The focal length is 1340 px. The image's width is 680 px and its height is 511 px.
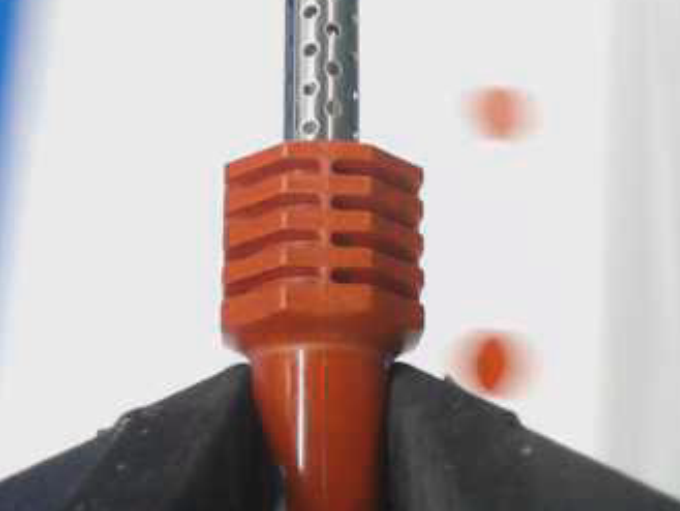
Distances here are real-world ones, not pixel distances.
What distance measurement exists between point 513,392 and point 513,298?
0.87 inches

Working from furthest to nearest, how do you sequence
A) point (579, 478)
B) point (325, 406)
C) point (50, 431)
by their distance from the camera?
point (50, 431) → point (325, 406) → point (579, 478)

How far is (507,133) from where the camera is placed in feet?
1.092

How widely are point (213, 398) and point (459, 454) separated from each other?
0.031m

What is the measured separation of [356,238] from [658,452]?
17.8 cm

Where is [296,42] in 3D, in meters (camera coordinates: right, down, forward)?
(-0.005, -0.025, 0.160)

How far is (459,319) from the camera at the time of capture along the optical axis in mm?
312

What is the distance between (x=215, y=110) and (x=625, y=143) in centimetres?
10.1

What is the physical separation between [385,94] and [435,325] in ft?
0.202

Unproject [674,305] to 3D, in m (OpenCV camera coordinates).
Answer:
(0.080, 0.012, 0.323)

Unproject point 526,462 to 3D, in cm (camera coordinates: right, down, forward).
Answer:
(1.5, 1.7, 10.7)

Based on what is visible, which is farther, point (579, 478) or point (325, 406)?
point (325, 406)

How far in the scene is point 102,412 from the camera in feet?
0.977

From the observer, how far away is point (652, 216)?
1.079 feet

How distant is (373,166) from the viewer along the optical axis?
0.505 feet

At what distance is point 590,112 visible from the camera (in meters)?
0.338

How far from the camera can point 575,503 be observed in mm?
95

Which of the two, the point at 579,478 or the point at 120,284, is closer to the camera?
the point at 579,478

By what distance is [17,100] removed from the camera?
32.3 cm

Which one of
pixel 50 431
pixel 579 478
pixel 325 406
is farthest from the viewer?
pixel 50 431

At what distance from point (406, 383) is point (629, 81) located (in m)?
0.217

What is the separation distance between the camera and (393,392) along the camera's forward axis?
14.9 centimetres

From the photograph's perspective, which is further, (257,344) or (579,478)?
(257,344)
